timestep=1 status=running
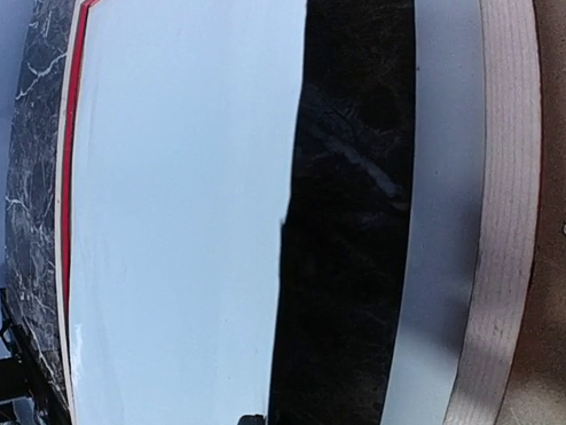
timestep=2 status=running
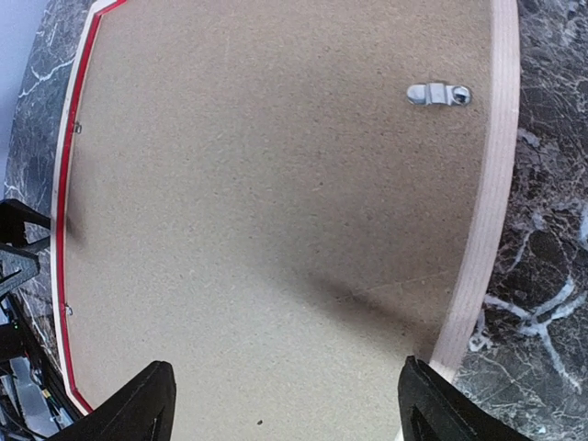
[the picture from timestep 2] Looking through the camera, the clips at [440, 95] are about 10.6 centimeters away.
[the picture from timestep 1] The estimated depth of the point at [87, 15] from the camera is 28.7 centimeters.
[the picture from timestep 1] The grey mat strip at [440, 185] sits 12.3 centimeters from the camera.
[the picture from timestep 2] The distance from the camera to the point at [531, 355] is 9.9 centimeters.
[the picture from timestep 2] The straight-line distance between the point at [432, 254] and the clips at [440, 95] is 6.2 centimeters.
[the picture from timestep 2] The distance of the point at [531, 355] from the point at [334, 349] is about 9.1 centimeters.
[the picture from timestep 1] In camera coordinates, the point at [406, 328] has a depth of 13.1 centimeters.
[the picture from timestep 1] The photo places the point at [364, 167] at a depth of 14.1 centimeters.
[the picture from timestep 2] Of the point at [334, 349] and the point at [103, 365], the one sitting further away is the point at [103, 365].
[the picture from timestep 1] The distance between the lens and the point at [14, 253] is 49.4 centimeters.
